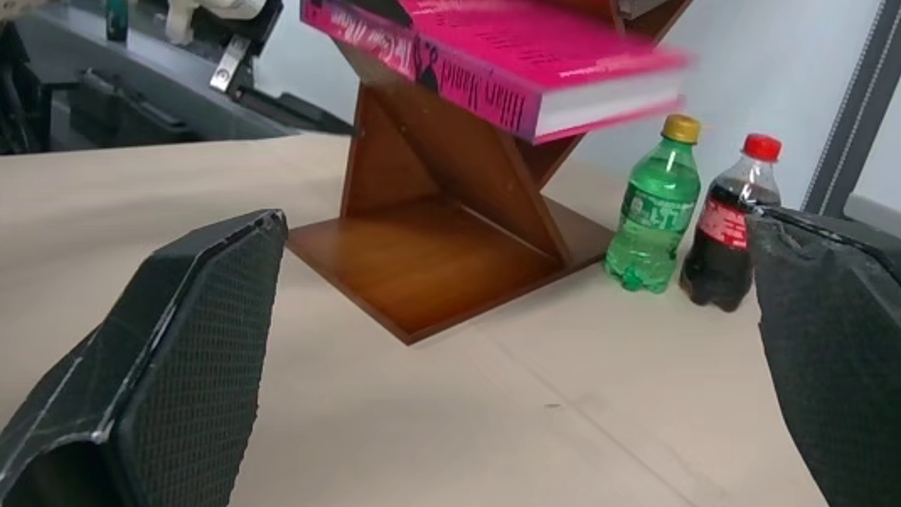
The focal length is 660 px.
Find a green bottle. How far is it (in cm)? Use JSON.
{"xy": [650, 209], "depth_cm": 55.9}
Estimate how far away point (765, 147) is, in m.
0.55
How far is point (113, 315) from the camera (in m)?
0.07
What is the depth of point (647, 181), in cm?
56.5
